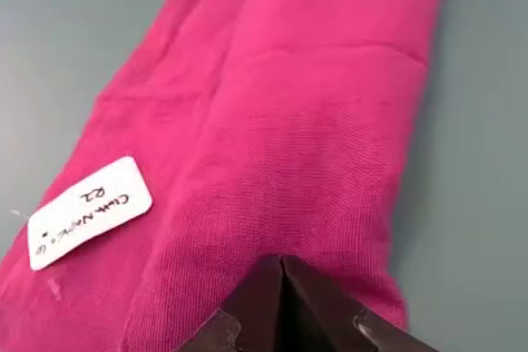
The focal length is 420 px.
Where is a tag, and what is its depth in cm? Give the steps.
Location: (105, 199)
Edges: (29, 241), (142, 180)
Size in the image = √((142 − 29)² + (241 − 180)²) = 128 px
Real size ≈ 5.1 cm
Distance from the camera = focal length × real size ÷ size in the image = 420 × 5.1 ÷ 128 = 16.7 cm
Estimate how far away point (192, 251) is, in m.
0.123
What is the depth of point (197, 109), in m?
0.167
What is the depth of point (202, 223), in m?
0.125
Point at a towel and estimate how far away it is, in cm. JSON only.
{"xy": [255, 106], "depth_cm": 13.8}
